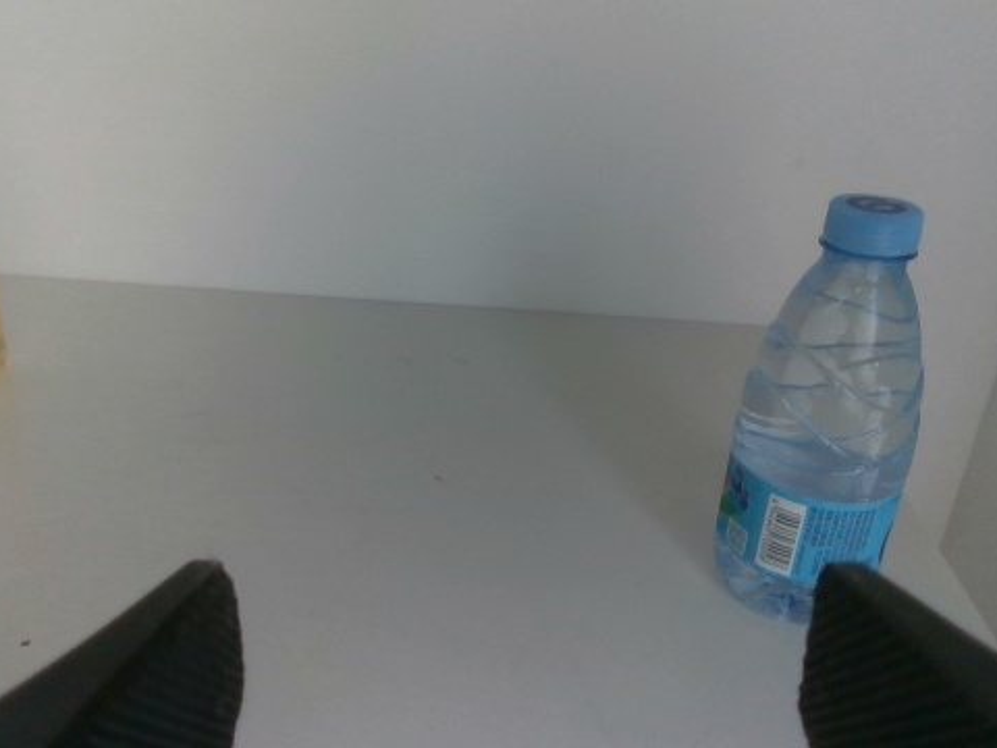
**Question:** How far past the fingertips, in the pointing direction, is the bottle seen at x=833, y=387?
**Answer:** 0.211m

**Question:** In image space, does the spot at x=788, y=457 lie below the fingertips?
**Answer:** no

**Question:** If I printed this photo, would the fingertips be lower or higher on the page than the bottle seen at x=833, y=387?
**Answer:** lower

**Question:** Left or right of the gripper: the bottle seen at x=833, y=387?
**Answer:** right

